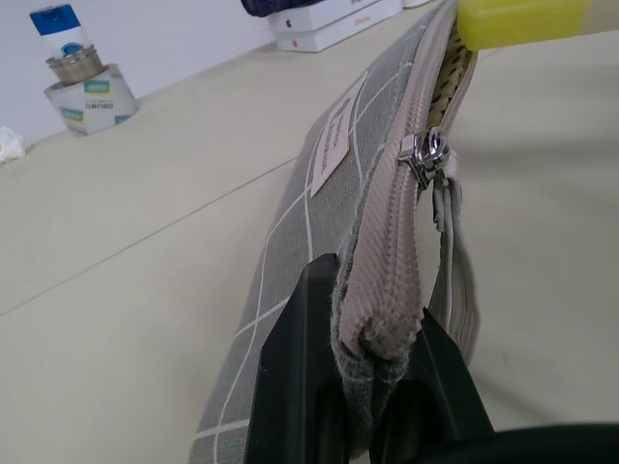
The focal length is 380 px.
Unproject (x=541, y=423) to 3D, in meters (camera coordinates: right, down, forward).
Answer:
(0.069, 0.057, 0.112)

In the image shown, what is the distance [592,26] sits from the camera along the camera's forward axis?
0.127 metres

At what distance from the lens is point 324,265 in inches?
3.09

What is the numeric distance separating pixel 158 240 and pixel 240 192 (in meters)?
0.065

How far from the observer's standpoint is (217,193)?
0.280 metres

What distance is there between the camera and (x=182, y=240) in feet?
0.799

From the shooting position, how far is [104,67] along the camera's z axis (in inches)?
18.43

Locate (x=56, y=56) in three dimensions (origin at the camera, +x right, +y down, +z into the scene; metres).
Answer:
(-0.285, -0.200, 0.425)

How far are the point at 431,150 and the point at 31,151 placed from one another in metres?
0.571

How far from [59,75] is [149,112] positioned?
102mm

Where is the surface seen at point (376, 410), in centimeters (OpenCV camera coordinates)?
(1.1, 2.9, 6.1)

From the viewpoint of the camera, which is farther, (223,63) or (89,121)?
(223,63)

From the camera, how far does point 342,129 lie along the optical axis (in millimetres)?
142

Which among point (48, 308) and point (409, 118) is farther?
point (48, 308)

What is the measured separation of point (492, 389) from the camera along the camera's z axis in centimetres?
12.0

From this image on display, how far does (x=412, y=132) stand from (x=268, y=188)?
0.196 meters

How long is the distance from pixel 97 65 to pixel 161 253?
345 millimetres

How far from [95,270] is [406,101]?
0.226m

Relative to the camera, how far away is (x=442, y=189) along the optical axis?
0.268 ft

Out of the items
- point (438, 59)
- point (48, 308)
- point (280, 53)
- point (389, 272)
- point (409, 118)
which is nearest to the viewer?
point (389, 272)

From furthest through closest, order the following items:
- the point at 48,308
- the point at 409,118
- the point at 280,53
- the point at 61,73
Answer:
the point at 280,53 → the point at 61,73 → the point at 48,308 → the point at 409,118

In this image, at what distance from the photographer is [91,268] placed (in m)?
0.245

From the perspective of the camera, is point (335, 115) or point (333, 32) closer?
point (335, 115)
